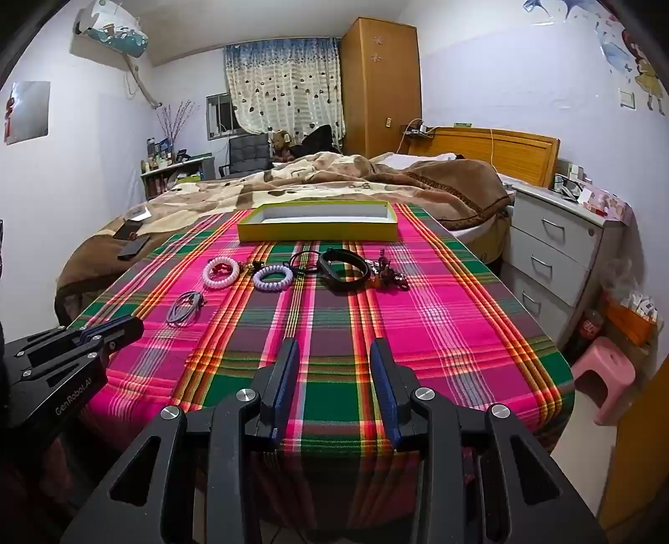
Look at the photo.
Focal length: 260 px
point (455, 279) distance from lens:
0.31 metres.
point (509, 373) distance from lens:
0.17 metres.
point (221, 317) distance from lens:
0.25 metres.
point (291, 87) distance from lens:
2.22 metres.
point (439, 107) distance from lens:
1.63 metres.
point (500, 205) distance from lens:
0.79 metres.
